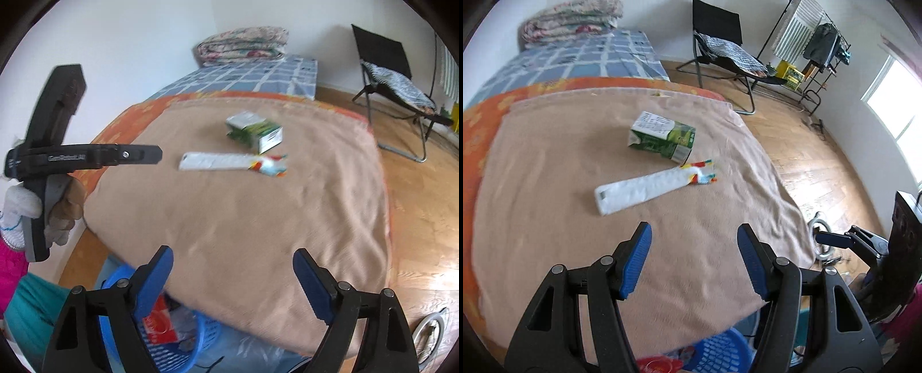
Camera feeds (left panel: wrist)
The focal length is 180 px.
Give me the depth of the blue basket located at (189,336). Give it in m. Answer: 0.383 m
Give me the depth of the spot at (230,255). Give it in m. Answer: 0.232 m
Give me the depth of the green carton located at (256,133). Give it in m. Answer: 0.301 m
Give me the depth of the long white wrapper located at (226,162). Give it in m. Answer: 0.319 m
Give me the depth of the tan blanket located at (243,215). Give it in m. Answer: 0.263 m
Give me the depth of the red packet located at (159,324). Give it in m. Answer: 0.347 m
